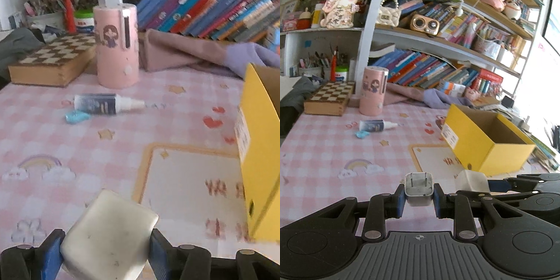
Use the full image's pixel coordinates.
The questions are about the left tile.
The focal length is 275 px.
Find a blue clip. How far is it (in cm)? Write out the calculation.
Position in the image: (77, 117)
Opposite edges: (65, 120), (86, 113)
Apparent size = sqrt((86 - 65)^2 + (120 - 113)^2) = 22 px
Real size: about 3.8 cm
Depth = focal length * real size / apparent size = 275 * 3.8 / 22 = 47.5 cm
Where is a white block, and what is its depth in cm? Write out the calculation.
Position in the image: (110, 245)
Opposite edges: (77, 220), (144, 266)
Apparent size = sqrt((144 - 77)^2 + (266 - 220)^2) = 81 px
Real size: about 4.1 cm
Depth = focal length * real size / apparent size = 275 * 4.1 / 81 = 13.9 cm
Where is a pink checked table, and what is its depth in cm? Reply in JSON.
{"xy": [25, 137], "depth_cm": 43.3}
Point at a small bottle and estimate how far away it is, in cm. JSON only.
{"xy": [110, 104], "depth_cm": 44.4}
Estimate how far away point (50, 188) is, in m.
0.344
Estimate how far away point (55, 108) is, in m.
0.493
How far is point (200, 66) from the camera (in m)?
0.588
